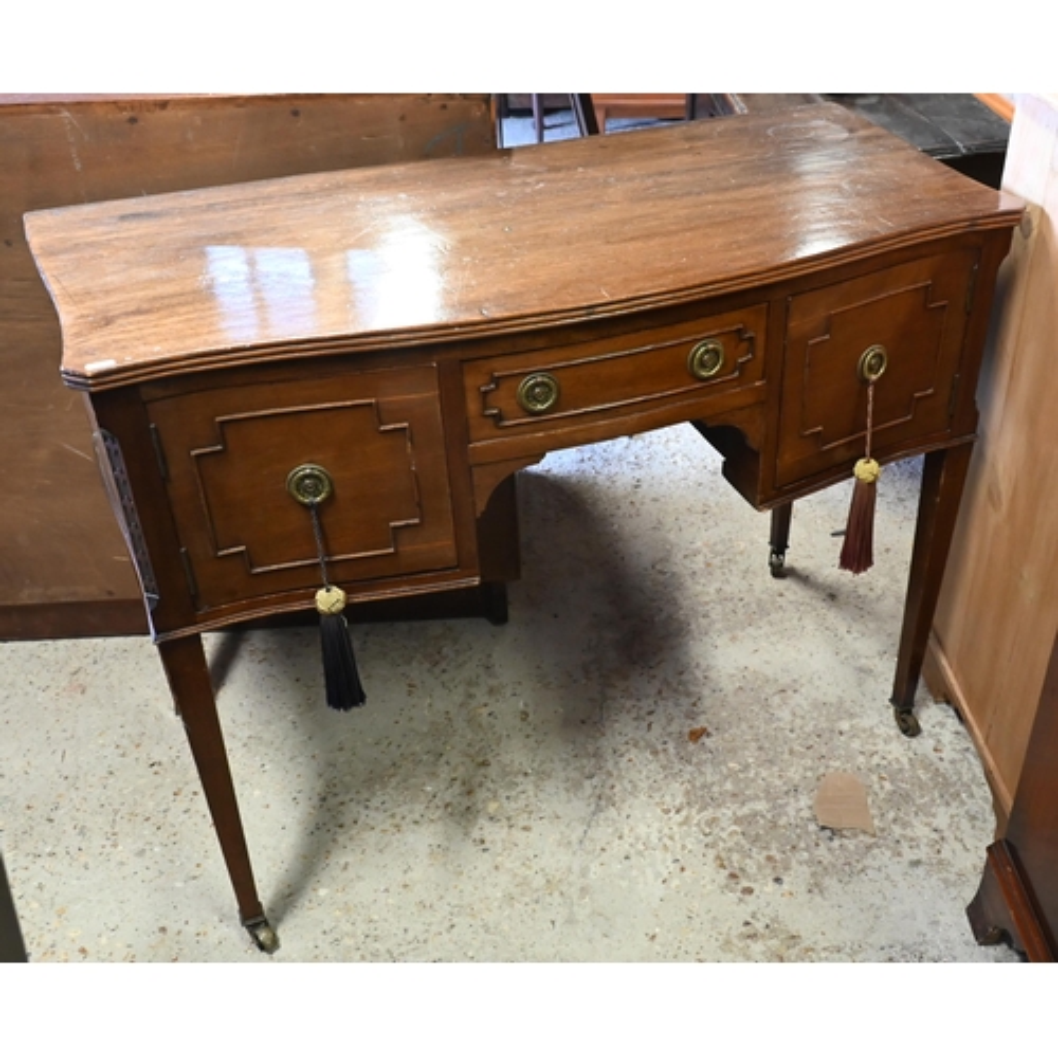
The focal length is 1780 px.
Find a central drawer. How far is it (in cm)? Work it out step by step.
Pixel: (614, 384)
Edges: (468, 415), (762, 350)
Span in the image = √((762 - 468)² + (415 - 350)²) = 301 px
Real span ≈ 36.0 cm
Depth = focal length × real span / span in the image = 1780 × 36.0 / 301 = 212.9 cm
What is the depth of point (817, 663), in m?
2.884
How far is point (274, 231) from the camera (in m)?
2.252
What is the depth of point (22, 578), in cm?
292.3
